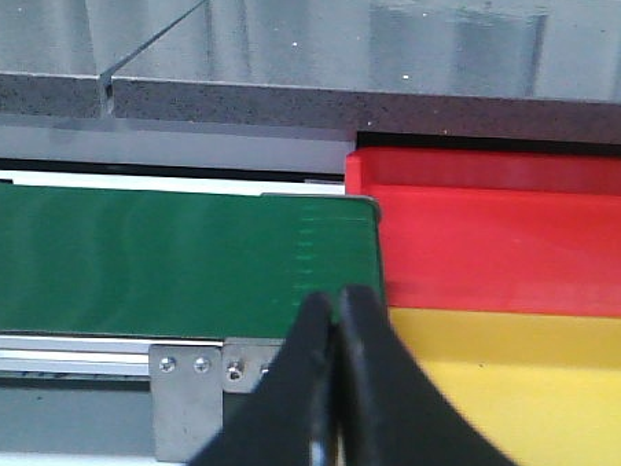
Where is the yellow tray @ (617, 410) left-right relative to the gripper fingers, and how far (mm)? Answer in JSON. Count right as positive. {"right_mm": 150}
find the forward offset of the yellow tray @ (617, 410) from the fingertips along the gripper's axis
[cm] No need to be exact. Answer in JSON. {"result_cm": 20}
